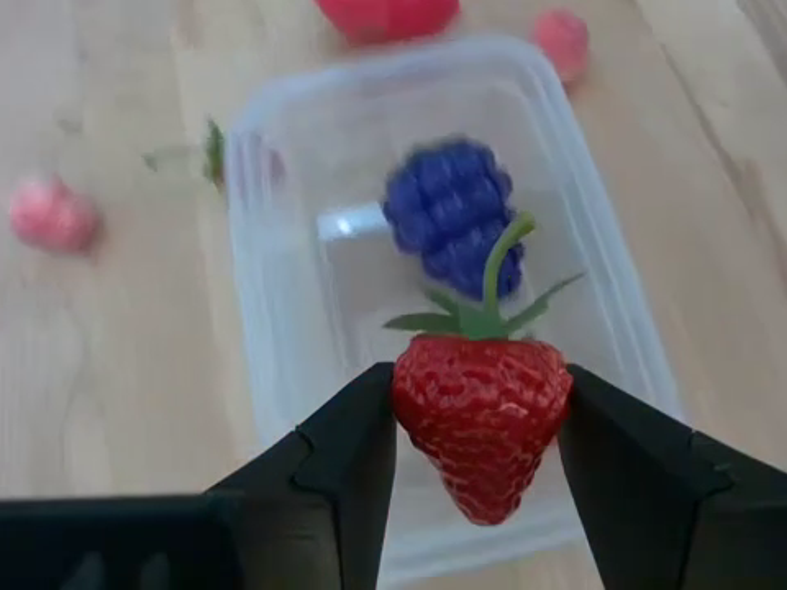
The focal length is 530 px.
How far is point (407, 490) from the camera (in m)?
0.20
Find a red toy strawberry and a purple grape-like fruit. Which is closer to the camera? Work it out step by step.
Red toy strawberry: pixel (482, 418), depth ≈ 8.7 cm
Purple grape-like fruit: pixel (445, 204), depth ≈ 18.5 cm
Depths: 8.7 < 18.5
Closer: red toy strawberry
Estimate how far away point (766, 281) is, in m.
0.22
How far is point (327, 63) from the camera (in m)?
0.26
